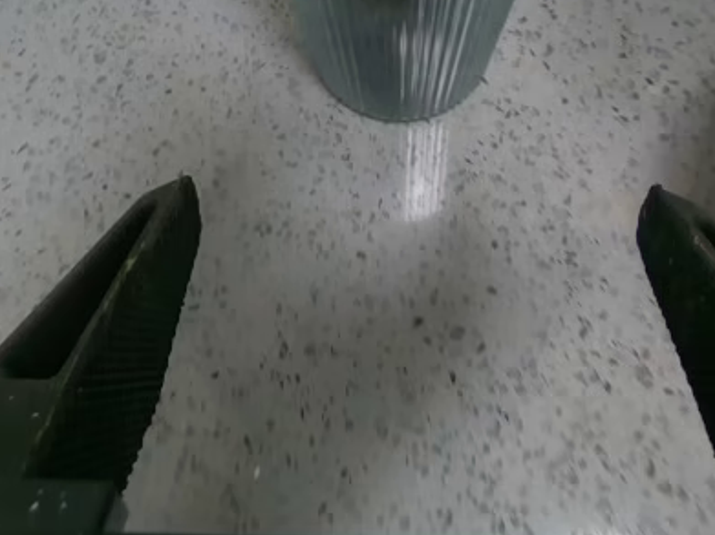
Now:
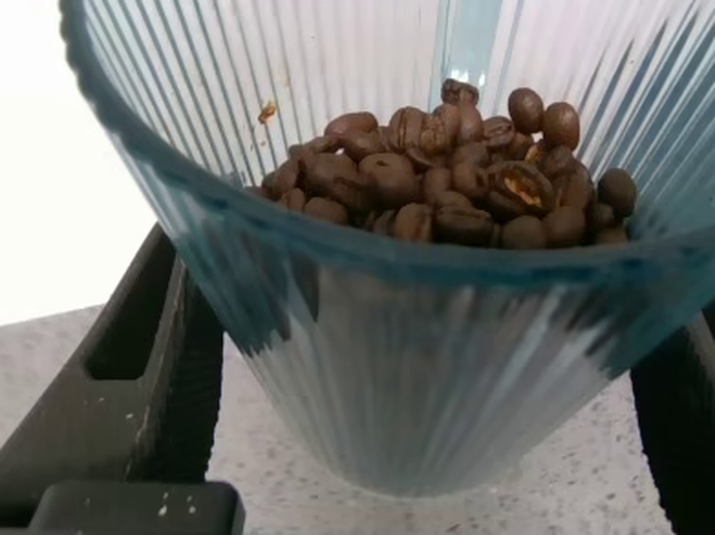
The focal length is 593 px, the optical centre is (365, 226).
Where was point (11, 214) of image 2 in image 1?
out of view
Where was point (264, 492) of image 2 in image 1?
[99, 100]
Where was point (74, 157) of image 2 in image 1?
out of view
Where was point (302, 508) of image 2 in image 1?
[155, 106]
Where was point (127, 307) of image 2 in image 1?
on the gripper
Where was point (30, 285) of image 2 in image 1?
out of view
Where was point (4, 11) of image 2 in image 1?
out of view
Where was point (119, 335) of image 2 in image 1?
on the gripper
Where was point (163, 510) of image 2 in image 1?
on the gripper
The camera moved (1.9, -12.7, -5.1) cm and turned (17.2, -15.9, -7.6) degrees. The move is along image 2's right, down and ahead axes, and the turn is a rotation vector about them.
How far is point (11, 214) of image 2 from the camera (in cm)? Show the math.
Match in image 1: out of view, so can't triangulate
Estimated depth ≈ 34.1 cm
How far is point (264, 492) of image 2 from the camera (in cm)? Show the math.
Match in image 1: (99, 100)
Lens distortion: small
With the camera's turn undone = (99, 100) rotated by (-17.2, 15.9, 7.6) degrees = (289, 263)
Shift in y = 263 - 492 = -229 px
Pixels from centre = 263 - 226 = 37 px
Depth = (focal length * move down - pixels from centre * move ahead) / shift = (593 * (-12.7) - 37 * (-5.1)) / (-229) = (-7531.1 - (-188.7)) / (-229) = -7342.4 / (-229) = 32.1 cm
